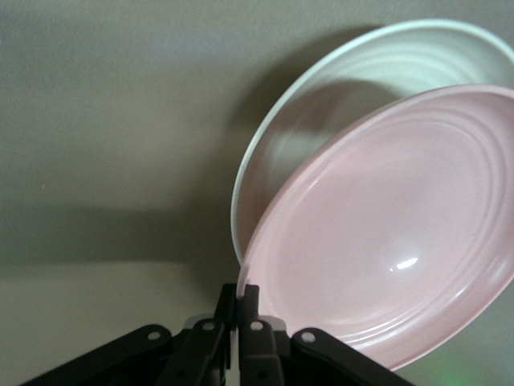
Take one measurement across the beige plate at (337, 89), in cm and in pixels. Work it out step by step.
Physical size ≈ 15.9 cm
Opposite edges: (233, 191), (483, 30)
Apparent size = √((483 − 233)² + (191 − 30)²) = 297 px
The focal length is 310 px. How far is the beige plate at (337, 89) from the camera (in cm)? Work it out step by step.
Depth = focal length × physical size / apparent size = 310 × 15.9 / 297 = 16.6 cm
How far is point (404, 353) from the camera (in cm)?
21.7
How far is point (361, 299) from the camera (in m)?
0.20
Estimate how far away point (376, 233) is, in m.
0.18
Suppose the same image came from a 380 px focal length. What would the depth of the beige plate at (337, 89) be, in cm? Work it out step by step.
Depth = focal length × physical size / apparent size = 380 × 15.9 / 297 = 20.3 cm
